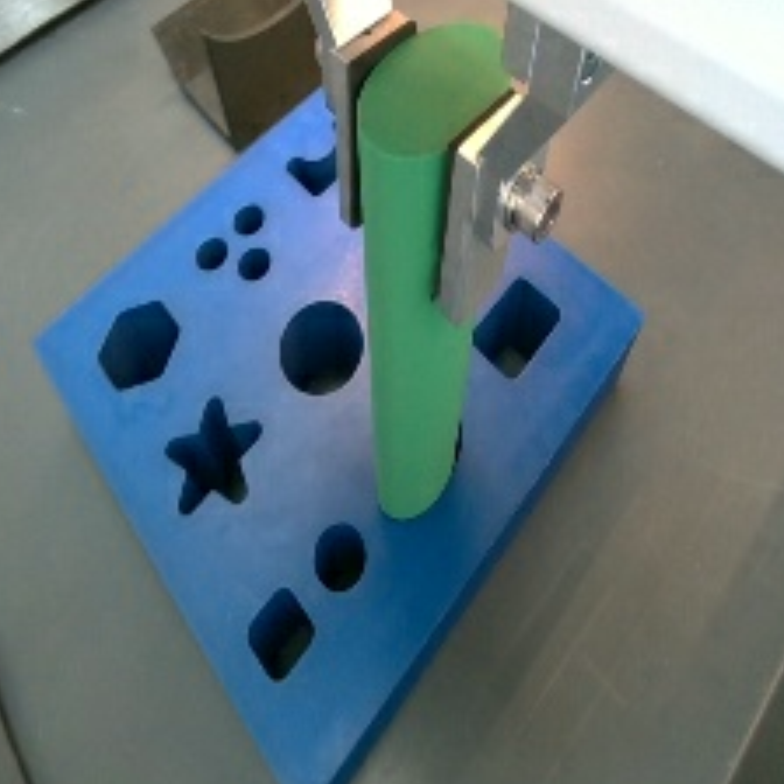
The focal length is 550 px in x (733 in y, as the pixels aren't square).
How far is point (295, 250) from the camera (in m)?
0.308
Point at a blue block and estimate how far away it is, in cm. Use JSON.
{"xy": [232, 435], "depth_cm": 27.1}
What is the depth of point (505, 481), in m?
0.245
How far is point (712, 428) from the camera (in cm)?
30.2
